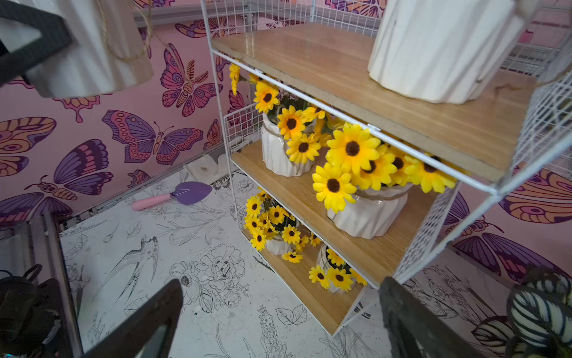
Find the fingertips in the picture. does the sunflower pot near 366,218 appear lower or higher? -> Higher.
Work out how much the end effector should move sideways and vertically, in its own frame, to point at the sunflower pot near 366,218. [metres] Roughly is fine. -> Right by 0.09 m, then down by 0.05 m.
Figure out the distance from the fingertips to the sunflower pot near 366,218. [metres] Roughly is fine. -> 0.16 m.
